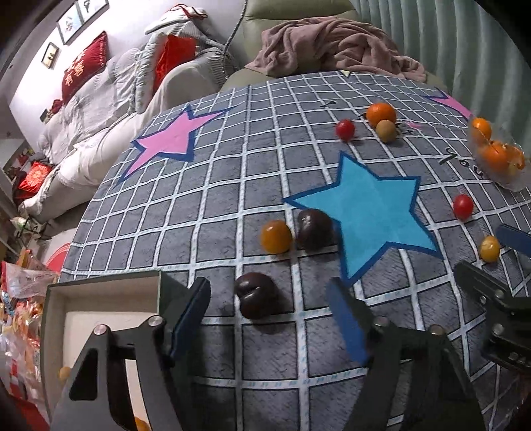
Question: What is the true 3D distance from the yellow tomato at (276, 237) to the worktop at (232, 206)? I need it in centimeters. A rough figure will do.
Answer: 6cm.

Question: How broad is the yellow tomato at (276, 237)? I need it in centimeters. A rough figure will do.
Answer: 2cm.

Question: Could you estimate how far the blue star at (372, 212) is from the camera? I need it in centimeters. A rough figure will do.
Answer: 15cm.

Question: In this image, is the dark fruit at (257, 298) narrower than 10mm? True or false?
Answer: False.

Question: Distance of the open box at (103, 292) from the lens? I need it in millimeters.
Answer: 130mm.

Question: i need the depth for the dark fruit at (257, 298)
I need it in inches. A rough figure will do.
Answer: 4in.

